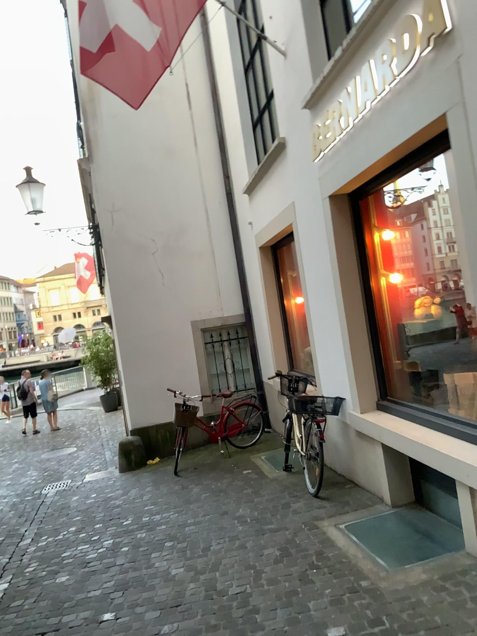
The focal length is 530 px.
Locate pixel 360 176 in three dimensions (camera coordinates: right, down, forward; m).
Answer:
(0.91, -1.00, 3.94)

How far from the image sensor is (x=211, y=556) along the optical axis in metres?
3.85

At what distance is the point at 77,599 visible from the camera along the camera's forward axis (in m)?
3.63

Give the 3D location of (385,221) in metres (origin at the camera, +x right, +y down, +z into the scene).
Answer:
(1.26, -0.77, 4.52)

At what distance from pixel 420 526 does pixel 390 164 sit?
2.52 m

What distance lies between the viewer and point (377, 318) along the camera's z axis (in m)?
4.73

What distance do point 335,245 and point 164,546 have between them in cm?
288

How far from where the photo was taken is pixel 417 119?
308 centimetres

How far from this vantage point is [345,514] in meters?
4.22

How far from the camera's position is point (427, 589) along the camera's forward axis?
2848 mm

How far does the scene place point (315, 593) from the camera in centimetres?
302

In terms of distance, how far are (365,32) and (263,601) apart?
360 cm

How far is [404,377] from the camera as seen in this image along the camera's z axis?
15.5 ft

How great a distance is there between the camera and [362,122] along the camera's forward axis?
145 inches

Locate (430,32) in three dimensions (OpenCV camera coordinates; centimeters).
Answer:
(101, -147, 279)

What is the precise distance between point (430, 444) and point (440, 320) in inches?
52.4

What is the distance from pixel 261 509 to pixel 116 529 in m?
1.37
